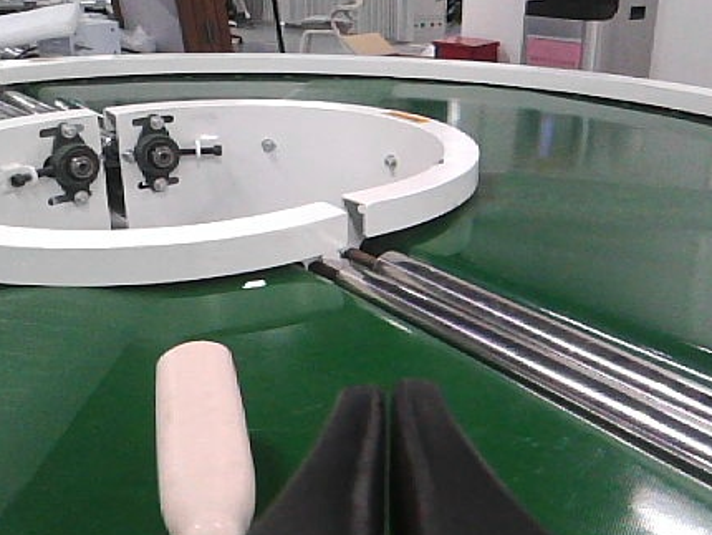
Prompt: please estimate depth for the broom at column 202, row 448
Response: 34.0 centimetres

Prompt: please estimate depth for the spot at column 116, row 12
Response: 239.8 centimetres

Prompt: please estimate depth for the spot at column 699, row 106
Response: 127.1 centimetres

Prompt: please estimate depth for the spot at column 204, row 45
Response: 210.2 centimetres

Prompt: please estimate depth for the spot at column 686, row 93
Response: 130.1 centimetres

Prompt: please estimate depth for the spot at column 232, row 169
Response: 117.9 centimetres

